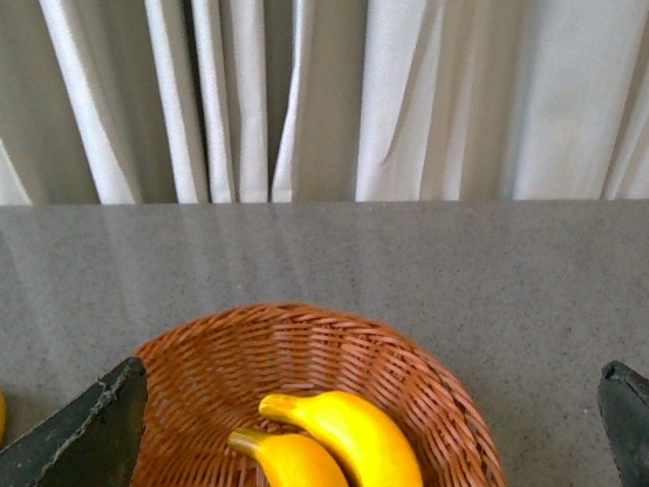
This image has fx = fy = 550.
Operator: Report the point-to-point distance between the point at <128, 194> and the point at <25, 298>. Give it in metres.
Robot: about 0.186 m
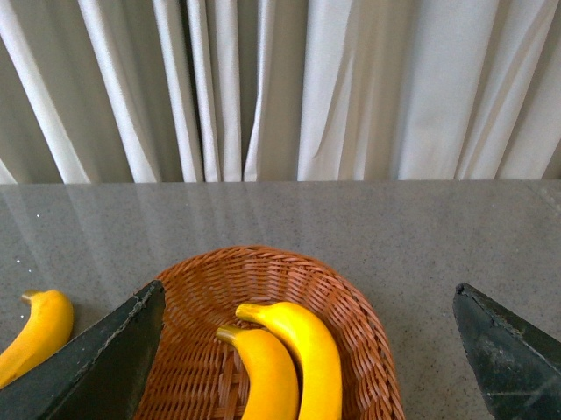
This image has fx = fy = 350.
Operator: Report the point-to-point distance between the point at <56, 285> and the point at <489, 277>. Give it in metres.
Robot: about 0.542 m
